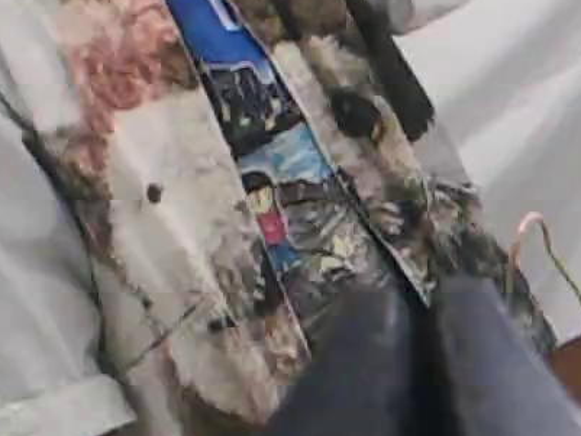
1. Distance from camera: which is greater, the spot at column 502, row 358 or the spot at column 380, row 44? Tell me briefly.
The spot at column 380, row 44, I'd say.
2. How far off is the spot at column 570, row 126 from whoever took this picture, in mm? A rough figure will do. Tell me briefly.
Estimated at 1615 millimeters.
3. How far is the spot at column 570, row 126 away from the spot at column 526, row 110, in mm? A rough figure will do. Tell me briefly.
67 millimeters or so.
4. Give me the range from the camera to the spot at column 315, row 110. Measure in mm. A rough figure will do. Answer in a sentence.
It's 1138 millimeters away.
